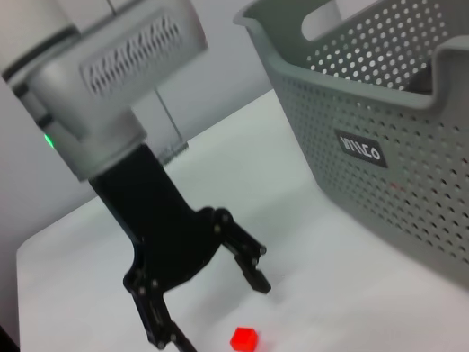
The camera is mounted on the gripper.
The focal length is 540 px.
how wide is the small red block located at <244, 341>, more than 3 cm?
no
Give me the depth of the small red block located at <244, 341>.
about 41.5 cm
